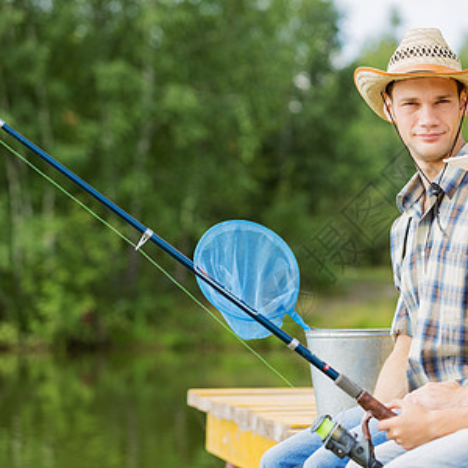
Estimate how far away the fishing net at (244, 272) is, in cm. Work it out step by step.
Opposite edges: (237, 219), (260, 339)
Actual size ≈ 30.0 cm
Apparent size = sqrt((260 - 237)^2 + (339 - 219)^2) = 122 px
Focal length ≈ 2020 px
Depth = focal length * actual size / apparent size = 2020 * 30.0 / 122 = 496.7 cm
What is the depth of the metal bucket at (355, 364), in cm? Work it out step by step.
Opposite edges: (336, 328), (335, 415)
Actual size ≈ 23.1 cm
Apparent size = sqrt((336 - 335)^2 + (415 - 328)^2) = 87 px
Depth = focal length * actual size / apparent size = 2020 * 23.1 / 87 = 536.3 cm
